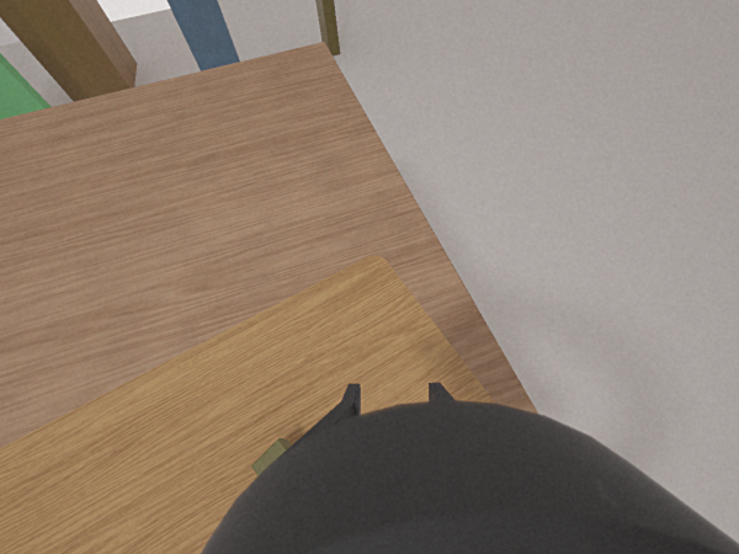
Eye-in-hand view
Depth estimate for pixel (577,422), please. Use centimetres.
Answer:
106.4
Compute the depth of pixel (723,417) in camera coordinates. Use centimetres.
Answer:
105.1
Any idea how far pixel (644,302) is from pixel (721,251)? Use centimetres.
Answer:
46.0
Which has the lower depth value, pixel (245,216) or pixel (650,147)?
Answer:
pixel (245,216)
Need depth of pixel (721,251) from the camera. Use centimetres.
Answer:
136.9
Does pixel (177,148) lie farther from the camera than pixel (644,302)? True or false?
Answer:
false
